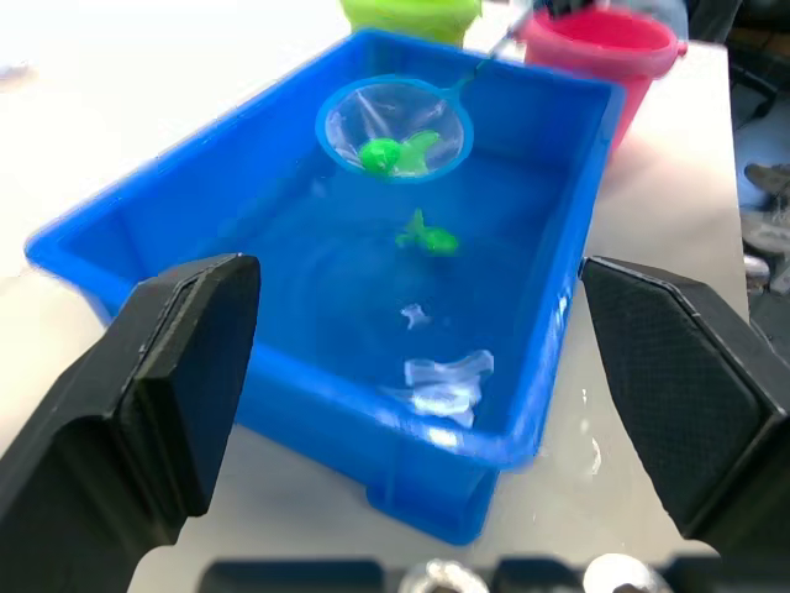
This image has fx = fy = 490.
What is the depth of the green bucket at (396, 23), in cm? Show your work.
Physical size ≈ 9.0 cm
Edges: (351, 23), (470, 23)
Size in the image = 470 - 351 = 119 px
Distance = focal length × physical size / size in the image = 490 × 9.0 / 119 = 37.1 cm
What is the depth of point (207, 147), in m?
0.229
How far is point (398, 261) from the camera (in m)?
0.262
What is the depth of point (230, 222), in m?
0.265
